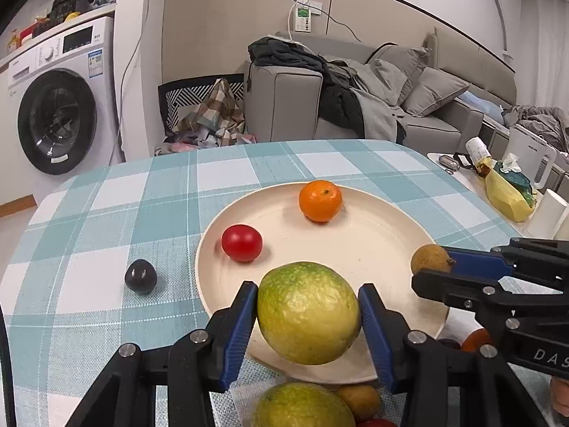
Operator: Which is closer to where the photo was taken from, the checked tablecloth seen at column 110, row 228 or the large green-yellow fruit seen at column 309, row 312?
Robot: large green-yellow fruit
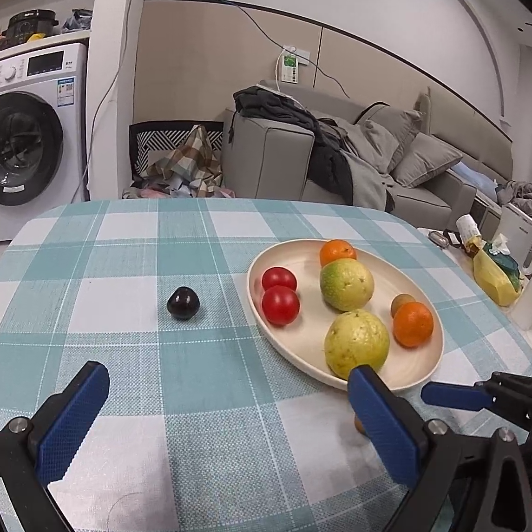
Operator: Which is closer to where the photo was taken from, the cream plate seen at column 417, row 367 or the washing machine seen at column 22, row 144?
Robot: cream plate
